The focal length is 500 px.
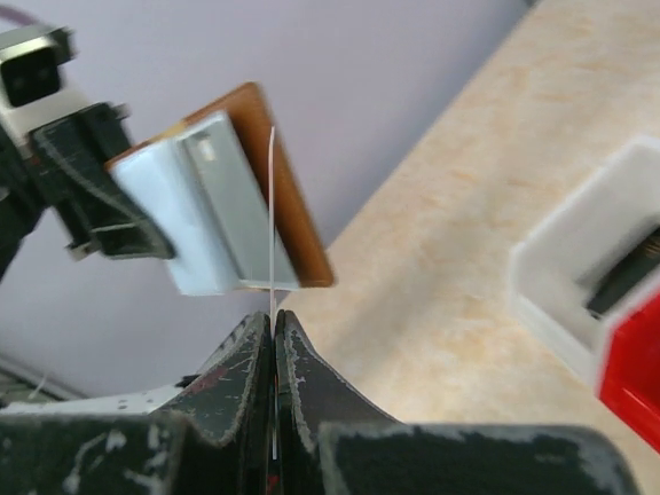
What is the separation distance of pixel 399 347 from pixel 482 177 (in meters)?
0.25

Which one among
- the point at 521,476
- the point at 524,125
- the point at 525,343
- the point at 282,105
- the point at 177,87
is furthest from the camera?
the point at 282,105

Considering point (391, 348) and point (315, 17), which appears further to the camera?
point (315, 17)

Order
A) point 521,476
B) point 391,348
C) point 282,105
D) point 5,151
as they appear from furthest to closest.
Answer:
1. point 282,105
2. point 391,348
3. point 5,151
4. point 521,476

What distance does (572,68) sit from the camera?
0.66m

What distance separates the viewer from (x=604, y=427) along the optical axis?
1.285ft

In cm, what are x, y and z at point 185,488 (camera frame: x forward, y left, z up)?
(3.4, 1.0, -1.7)

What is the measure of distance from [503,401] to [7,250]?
457mm

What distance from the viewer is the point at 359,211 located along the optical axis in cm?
88.3

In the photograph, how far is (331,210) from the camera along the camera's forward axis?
0.87 m

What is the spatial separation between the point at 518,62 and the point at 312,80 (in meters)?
0.31

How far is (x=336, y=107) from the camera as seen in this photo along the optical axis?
809 mm

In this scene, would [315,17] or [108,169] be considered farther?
[315,17]

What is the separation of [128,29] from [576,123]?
0.59 m

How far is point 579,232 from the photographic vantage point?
17.66 inches

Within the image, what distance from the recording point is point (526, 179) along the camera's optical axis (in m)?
0.60

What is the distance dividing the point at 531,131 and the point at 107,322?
699 mm

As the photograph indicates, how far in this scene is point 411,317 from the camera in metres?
0.60

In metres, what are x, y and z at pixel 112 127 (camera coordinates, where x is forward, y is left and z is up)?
(0.334, 0.151, 0.084)

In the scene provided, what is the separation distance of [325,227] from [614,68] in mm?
469

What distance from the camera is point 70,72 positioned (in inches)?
26.10

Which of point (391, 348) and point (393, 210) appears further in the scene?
point (393, 210)

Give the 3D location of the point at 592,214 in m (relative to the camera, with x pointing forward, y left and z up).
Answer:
(0.444, -0.225, 0.028)
